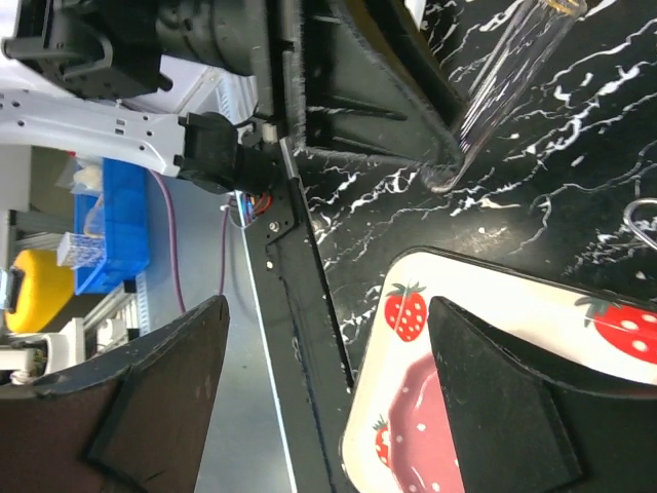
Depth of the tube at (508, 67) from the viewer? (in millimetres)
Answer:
It's about 159 millimetres away.
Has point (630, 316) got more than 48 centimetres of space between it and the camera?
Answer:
no
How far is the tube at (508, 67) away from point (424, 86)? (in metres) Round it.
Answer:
approx 0.05 metres
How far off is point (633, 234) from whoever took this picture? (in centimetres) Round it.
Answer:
Estimated at 30 centimetres.
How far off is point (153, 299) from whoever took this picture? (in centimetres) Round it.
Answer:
Depth: 80 centimetres.
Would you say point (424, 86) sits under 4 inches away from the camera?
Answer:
no
